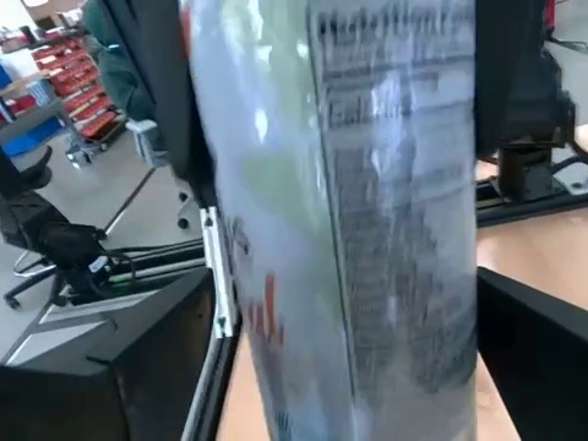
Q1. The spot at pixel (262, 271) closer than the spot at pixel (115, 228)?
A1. yes

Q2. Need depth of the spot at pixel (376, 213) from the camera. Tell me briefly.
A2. The camera is 7cm from the spot at pixel (376, 213).

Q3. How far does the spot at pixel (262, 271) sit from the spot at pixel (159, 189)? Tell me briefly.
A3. They're about 321cm apart.

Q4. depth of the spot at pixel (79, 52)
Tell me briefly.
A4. Depth: 383cm.

